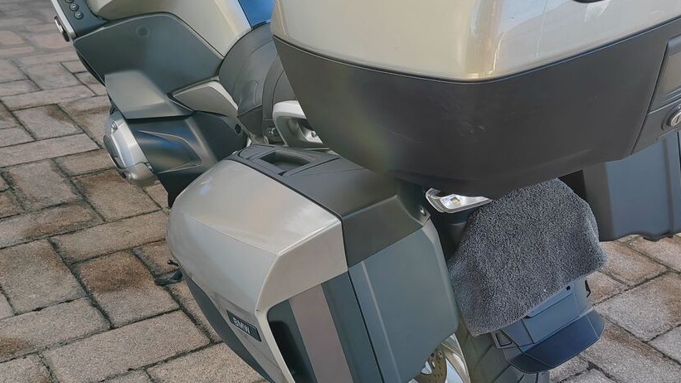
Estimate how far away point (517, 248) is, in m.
1.279
